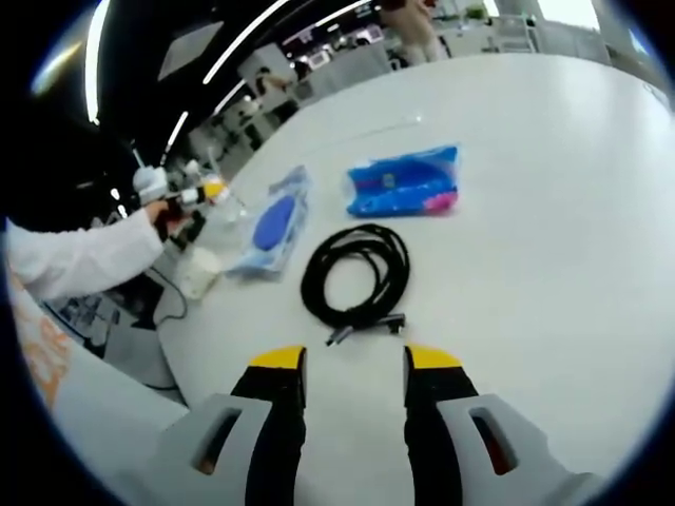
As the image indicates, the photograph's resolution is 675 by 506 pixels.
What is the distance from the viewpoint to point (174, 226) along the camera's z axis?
0.35 metres

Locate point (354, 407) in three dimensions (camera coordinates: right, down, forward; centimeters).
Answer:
(0.4, 12.3, 13.8)

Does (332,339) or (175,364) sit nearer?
(332,339)

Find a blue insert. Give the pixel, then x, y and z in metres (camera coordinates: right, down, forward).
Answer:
(272, 224), at (-0.123, -0.036, 0.341)

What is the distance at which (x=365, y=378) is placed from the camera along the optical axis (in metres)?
0.15

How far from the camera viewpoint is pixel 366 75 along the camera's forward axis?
83.1cm

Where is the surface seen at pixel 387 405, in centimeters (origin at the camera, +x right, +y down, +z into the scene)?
(2.7, 11.4, 12.9)

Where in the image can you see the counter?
(548, 211)

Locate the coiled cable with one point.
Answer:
(357, 276)

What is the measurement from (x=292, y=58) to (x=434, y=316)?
409.7cm

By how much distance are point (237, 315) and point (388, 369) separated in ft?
0.73

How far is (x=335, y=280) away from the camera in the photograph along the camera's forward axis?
0.22m

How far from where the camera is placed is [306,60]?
2.56 meters

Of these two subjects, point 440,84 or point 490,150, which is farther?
point 440,84

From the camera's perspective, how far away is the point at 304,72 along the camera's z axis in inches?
84.17

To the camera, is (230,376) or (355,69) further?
(355,69)

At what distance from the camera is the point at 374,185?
25.7 cm

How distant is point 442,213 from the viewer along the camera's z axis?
8.06 inches

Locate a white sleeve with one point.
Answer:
[79, 258]

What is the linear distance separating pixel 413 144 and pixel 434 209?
0.14 m

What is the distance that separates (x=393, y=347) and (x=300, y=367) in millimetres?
96
